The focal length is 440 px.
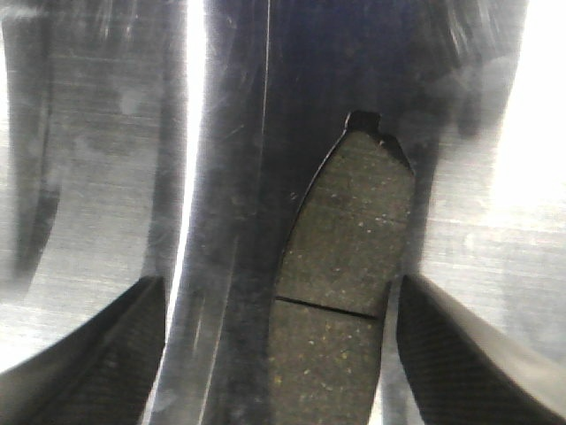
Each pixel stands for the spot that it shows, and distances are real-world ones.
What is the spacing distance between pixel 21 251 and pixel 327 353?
111 millimetres

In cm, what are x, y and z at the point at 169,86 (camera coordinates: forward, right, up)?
(15.0, -3.8, 3.8)

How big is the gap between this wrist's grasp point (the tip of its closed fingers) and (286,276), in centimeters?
1.1

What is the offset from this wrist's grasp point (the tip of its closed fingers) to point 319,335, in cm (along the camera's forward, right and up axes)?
(0.7, 1.1, -1.0)

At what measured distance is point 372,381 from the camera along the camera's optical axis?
5.10 inches

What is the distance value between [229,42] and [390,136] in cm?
6.3

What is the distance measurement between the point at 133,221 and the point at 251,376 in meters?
0.07

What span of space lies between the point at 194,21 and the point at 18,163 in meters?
0.08

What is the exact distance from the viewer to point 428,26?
142 mm

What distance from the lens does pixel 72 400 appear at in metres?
0.07

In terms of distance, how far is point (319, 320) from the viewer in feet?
0.42

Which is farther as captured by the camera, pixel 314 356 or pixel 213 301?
pixel 213 301

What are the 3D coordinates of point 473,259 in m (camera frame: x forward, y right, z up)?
(0.141, 0.061, -0.020)

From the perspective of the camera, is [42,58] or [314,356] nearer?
[314,356]

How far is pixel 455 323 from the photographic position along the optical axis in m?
0.09

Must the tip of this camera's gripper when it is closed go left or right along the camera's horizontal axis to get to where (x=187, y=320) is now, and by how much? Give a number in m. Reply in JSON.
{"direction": "left", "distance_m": 0.032}

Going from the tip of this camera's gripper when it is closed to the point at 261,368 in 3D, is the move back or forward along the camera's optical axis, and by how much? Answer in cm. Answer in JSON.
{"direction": "forward", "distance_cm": 3.1}

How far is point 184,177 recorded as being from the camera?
0.490 feet

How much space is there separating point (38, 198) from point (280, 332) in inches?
3.79

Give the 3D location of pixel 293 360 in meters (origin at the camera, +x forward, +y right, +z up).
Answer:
(0.130, 0.003, -0.048)

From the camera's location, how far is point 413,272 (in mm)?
143

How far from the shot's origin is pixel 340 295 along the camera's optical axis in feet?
0.42

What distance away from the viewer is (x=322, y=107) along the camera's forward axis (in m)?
0.14

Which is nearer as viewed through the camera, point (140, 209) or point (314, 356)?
point (314, 356)

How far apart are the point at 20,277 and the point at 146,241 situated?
1.84 inches
